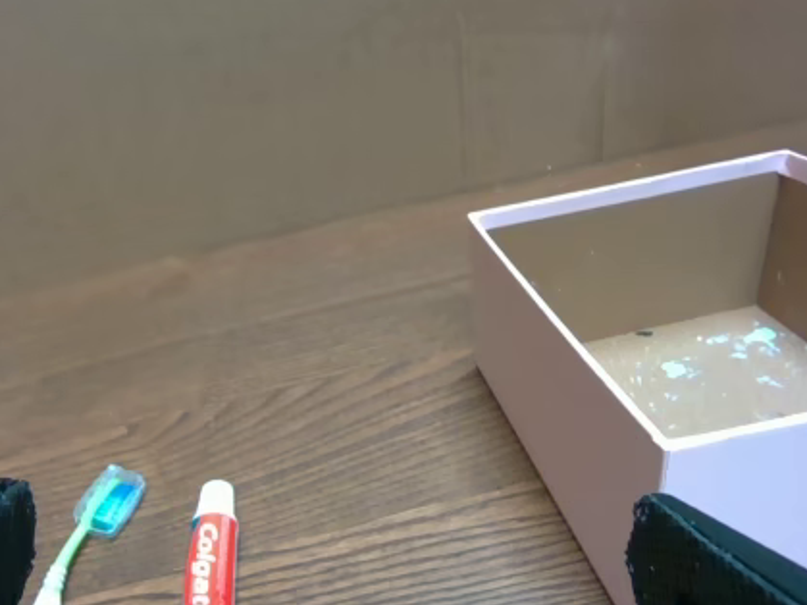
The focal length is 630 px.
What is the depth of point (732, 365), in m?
0.35
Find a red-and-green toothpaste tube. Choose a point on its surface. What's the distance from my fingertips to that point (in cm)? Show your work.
Where the fingertips would meet: at (326, 517), depth ≈ 9.5 cm
Red-and-green toothpaste tube: at (208, 598), depth ≈ 26.0 cm
Forward = object depth - fingertip depth = 26.0 - 9.5 = 16.5 cm
Right of the fingertips ≈ -5.1 cm
Down from the fingertips ≈ 9.3 cm
Total distance = √(forward² + right² + down²) = √(16.5² + (-5.1)² + 9.3²) = 19.6 cm
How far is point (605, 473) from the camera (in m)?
0.23
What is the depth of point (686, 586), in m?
0.08
